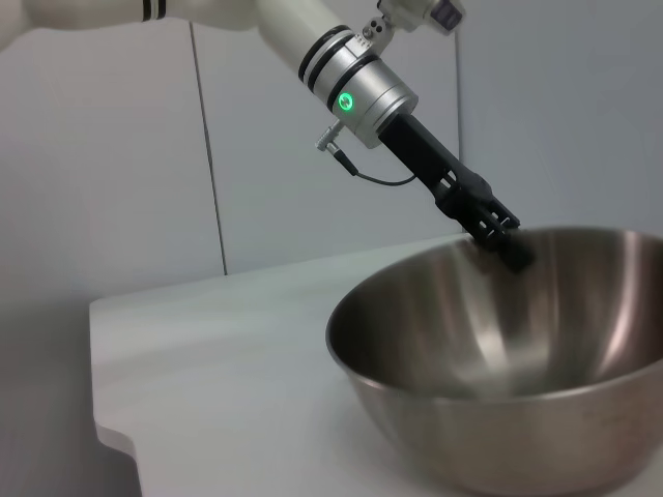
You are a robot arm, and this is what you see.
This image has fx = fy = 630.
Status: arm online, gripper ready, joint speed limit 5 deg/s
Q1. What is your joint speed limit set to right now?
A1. 5 deg/s

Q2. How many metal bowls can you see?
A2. Just one

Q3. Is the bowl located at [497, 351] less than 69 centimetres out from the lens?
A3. Yep

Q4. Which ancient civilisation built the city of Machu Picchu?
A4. The Inca built Machu Picchu in the 15th century.

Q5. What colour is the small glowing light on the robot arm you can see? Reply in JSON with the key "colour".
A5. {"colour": "green"}

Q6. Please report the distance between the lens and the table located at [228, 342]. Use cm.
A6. It's about 62.1 centimetres away.

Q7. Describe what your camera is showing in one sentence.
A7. A white robot arm with a black gripper reaches down into a shiny metal bowl on a white table, with pale panels behind.

